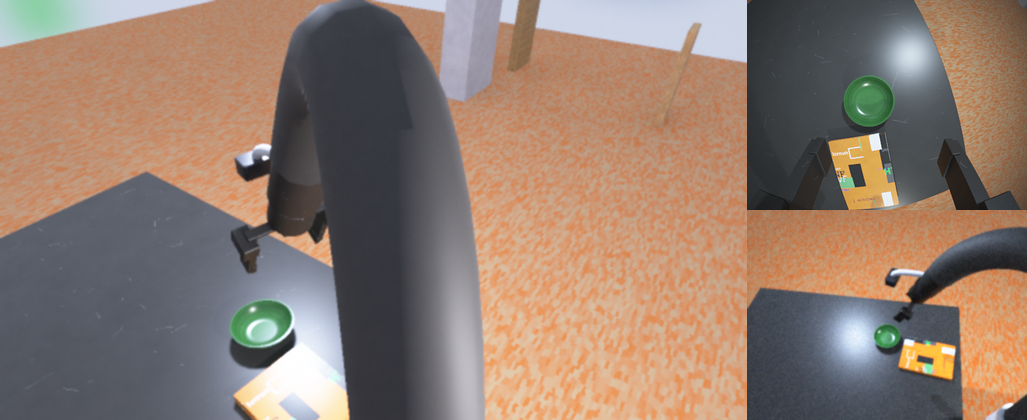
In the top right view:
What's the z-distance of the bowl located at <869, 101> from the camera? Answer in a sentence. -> In this image, the depth of the bowl located at <869, 101> is roughly 11.6 in.
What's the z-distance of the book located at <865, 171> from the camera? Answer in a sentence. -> In this image, the depth of the book located at <865, 171> is roughly 10.9 in.
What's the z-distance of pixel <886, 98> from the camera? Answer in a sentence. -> In this image, the depth of pixel <886, 98> is roughly 11.5 in.
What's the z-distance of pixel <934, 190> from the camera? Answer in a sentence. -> In this image, the depth of pixel <934, 190> is roughly 11.7 in.
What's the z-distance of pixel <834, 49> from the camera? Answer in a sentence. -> In this image, the depth of pixel <834, 49> is roughly 11.8 in.
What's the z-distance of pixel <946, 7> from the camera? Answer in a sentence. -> In this image, the depth of pixel <946, 7> is roughly 38.3 in.
